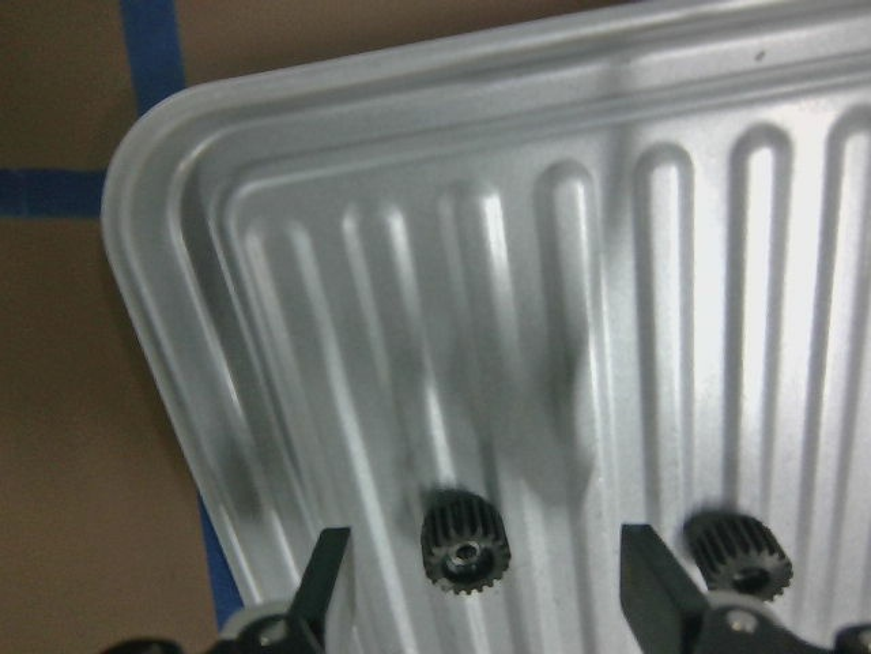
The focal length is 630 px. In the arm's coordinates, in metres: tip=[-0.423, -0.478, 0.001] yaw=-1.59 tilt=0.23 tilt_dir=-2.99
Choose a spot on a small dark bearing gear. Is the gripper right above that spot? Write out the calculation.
Small dark bearing gear: pixel (464, 544)
Where the gripper would land: (484, 555)
Error right in the image: about -0.005 m
Error up in the image: about 0.007 m
Image right, in the arm's axes = (cos(yaw), sin(yaw)) = (cos(-1.59), sin(-1.59)) = (-0.019, -1.000)
Image up, in the arm's axes = (-sin(yaw), cos(yaw)) = (1.000, -0.019)
Move = error right * image right + error up * image up = -0.005 * (-0.019, -1.000) + 0.007 * (1.000, -0.019) = (0.007, 0.005) m
Goal = tip + move = (-0.423, -0.478) + (0.007, 0.005) = (-0.416, -0.473) m
Distance to move = sqrt(0.007^2 + 0.005^2) = 0.009 m
Lined up (within 0.02 m)? 0.009 < 0.02, so yes
